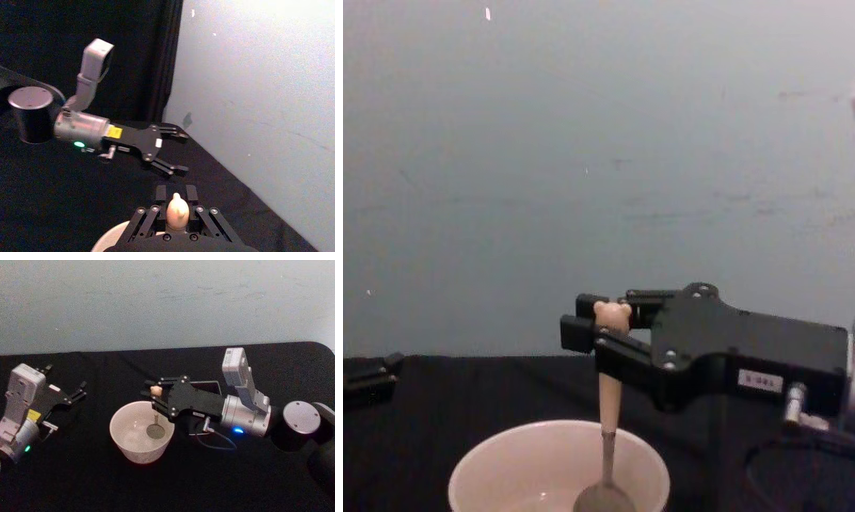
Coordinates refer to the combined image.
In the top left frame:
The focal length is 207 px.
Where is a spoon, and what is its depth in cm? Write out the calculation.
Pixel: (177, 211)
Edge pixels: (166, 209), (189, 213)
Apparent span = √((189 − 166)² + (213 − 209)²) = 23 px
Actual span ≈ 1.6 cm
Depth = focal length × actual span ÷ apparent span = 207 × 1.6 ÷ 23 = 14.4 cm
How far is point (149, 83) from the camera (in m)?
0.973
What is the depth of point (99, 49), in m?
0.247
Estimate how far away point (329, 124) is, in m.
0.369
